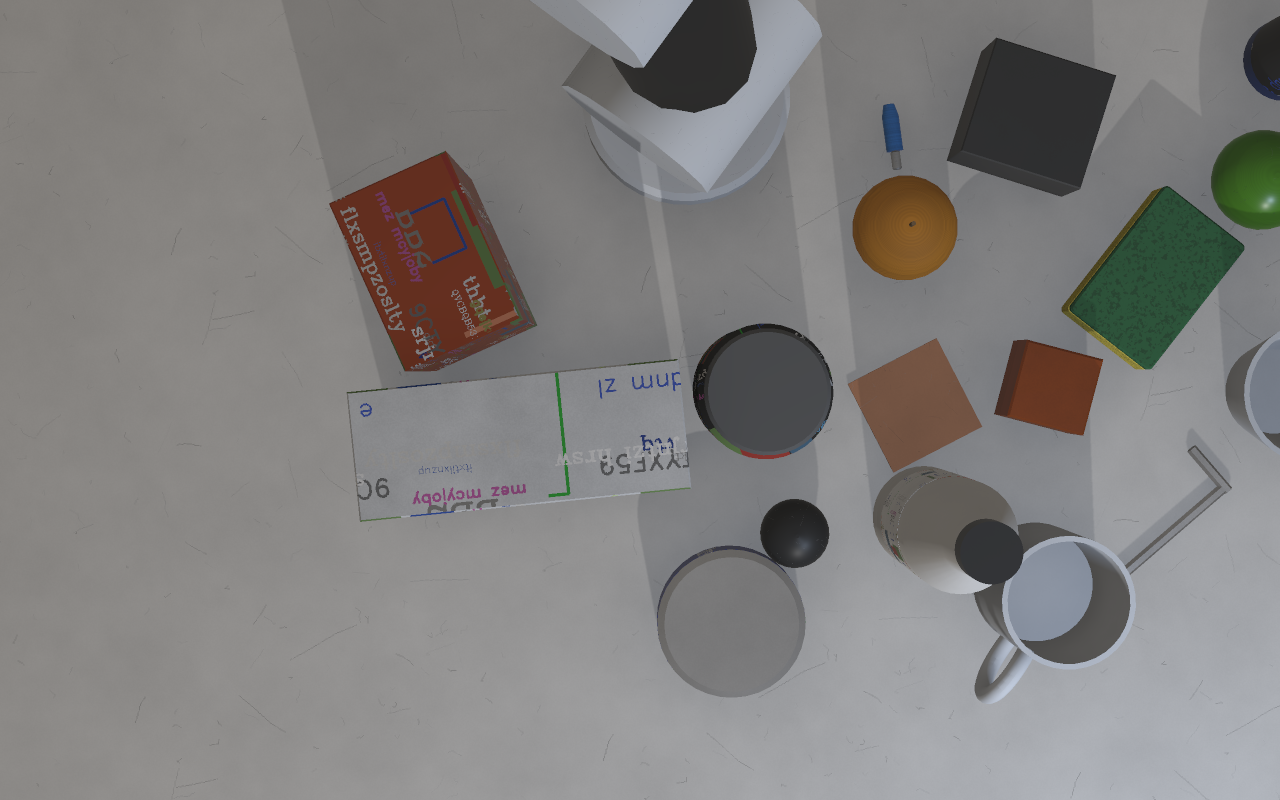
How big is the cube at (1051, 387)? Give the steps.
Physical size ≈ 5.2 cm
Edges: (1004, 375), (1092, 398)
Size in the image = √((1092 - 1004)² + (398 - 375)²) = 91 px
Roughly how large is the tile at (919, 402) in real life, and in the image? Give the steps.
Physical size ≈ 5.8 cm
Edges: (870, 428), (959, 382)
Size in the image = √((959 - 870)² + (428 - 382)²) = 100 px
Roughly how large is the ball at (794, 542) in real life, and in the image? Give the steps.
Physical size ≈ 3.9 cm
Edges: (794, 499), (794, 567)
Size in the image = 567 - 499 = 68 px
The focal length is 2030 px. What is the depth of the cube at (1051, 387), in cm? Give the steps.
Distance = focal length × physical size / size in the image = 2030 × 5.2 / 91 = 116.0 cm
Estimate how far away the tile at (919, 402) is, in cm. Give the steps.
Distance = focal length × physical size / size in the image = 2030 × 5.8 / 100 = 117.7 cm
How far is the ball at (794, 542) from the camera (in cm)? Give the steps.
Distance = focal length × physical size / size in the image = 2030 × 3.9 / 68 = 116.4 cm
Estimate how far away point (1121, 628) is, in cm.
110.3
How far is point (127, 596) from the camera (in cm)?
119.3
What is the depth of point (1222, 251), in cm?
116.0
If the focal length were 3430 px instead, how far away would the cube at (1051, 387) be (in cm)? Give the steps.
Distance = focal length × physical size / size in the image = 3430 × 5.2 / 91 = 196.0 cm
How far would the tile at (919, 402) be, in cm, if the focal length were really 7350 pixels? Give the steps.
Distance = focal length × physical size / size in the image = 7350 × 5.8 / 100 = 426.3 cm
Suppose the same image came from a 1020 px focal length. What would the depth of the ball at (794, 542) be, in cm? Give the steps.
Distance = focal length × physical size / size in the image = 1020 × 3.9 / 68 = 58.5 cm
